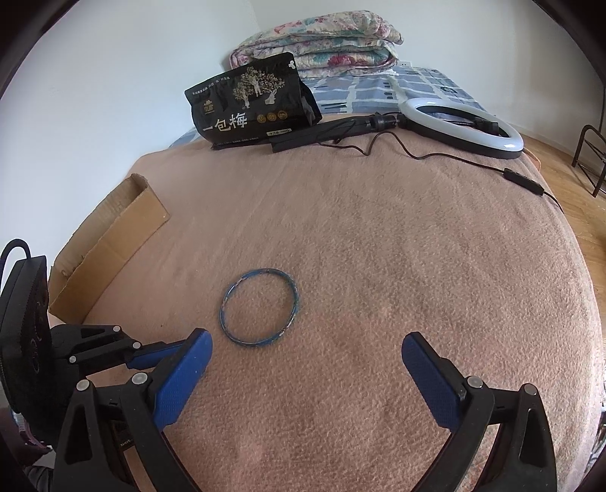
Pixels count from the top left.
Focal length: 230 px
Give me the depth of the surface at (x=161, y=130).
The camera is 59.9 cm from the surface at (x=161, y=130).
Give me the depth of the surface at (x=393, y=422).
The camera is 11.4 cm from the surface at (x=393, y=422).
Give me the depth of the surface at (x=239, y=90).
The camera is 30.2 cm from the surface at (x=239, y=90).
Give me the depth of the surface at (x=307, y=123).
The camera is 32.6 cm from the surface at (x=307, y=123).
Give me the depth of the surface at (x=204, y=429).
The camera is 13.1 cm from the surface at (x=204, y=429).
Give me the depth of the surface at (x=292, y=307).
The camera is 17.8 cm from the surface at (x=292, y=307).
